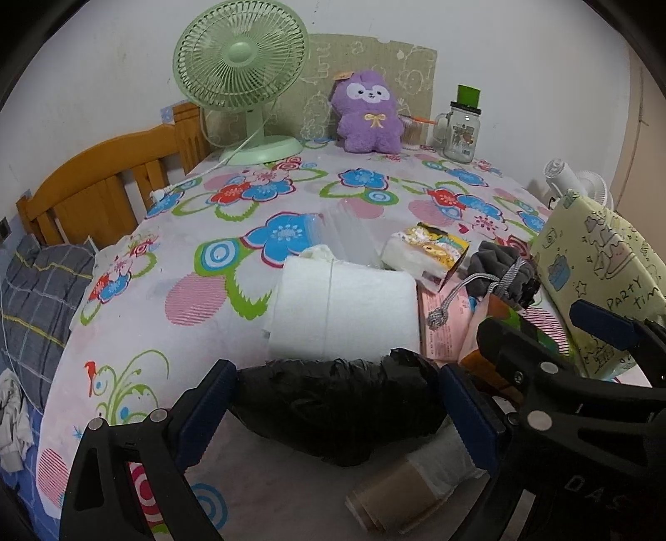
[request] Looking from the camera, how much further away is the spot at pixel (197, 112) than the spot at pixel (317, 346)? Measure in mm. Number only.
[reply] 280
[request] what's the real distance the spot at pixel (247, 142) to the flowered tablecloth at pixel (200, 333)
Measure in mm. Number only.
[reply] 424
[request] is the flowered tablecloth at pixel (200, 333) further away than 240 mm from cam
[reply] No
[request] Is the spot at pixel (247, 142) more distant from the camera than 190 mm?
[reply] Yes
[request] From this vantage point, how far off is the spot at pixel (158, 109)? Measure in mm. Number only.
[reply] 402
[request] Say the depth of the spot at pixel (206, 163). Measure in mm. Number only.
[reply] 438
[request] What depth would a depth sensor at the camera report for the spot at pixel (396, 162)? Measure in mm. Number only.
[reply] 425
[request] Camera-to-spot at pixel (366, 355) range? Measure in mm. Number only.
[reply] 135
